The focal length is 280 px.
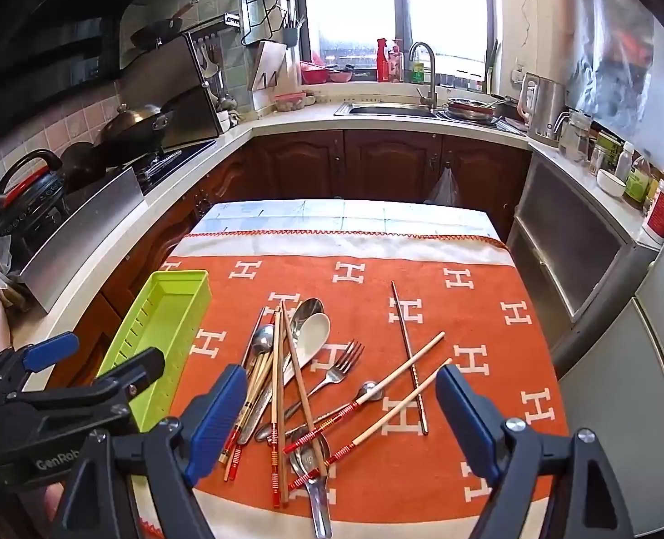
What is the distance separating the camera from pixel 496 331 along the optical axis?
329 millimetres

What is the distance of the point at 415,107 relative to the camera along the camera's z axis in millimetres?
1176

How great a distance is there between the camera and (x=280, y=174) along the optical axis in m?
1.072

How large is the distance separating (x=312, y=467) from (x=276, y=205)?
54.0 cm

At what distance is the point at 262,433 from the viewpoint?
9.89 inches

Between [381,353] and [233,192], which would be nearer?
[381,353]

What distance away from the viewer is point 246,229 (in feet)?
1.832

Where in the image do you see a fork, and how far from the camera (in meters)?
[341, 365], 0.312 meters

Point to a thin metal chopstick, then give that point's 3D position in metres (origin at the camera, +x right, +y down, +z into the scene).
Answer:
(409, 354), at (0.093, 0.102, 0.314)

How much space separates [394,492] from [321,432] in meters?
0.100

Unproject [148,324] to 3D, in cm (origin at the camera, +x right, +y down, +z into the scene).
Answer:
(-29.7, 8.2, 37.2)

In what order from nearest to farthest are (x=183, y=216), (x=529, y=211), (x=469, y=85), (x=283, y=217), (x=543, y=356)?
(x=543, y=356) → (x=283, y=217) → (x=183, y=216) → (x=529, y=211) → (x=469, y=85)

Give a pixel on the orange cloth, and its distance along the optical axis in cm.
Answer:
(477, 297), 37.6 cm

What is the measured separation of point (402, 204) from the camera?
59.8cm

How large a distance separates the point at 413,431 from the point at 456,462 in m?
0.060

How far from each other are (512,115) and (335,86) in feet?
3.006

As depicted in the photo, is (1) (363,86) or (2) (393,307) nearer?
(2) (393,307)

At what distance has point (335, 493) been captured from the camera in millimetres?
201

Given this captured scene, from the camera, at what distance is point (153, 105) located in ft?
1.991

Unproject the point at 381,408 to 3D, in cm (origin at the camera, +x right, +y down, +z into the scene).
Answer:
(5.3, 14.9, 26.8)
